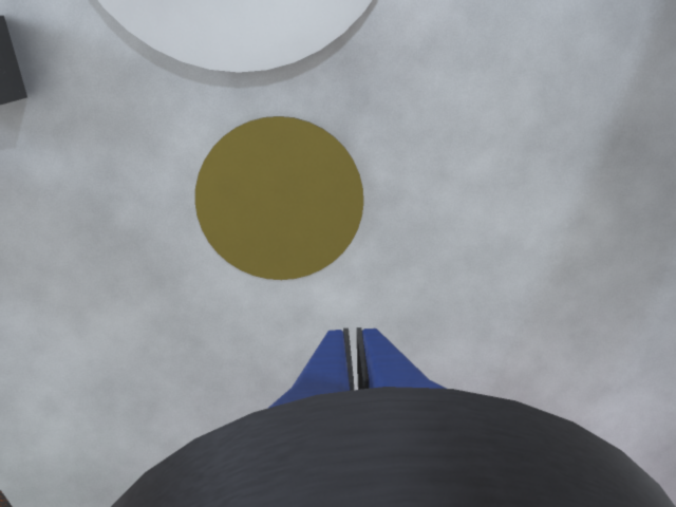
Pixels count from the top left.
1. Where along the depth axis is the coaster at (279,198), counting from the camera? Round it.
Roughly 38cm from the viewpoint.
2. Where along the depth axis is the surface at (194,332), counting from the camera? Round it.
Roughly 41cm from the viewpoint.
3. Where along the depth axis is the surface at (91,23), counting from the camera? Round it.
Roughly 34cm from the viewpoint.
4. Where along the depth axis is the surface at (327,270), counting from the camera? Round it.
Roughly 40cm from the viewpoint.
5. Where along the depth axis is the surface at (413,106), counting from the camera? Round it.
Roughly 37cm from the viewpoint.
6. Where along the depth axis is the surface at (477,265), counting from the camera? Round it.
Roughly 40cm from the viewpoint.
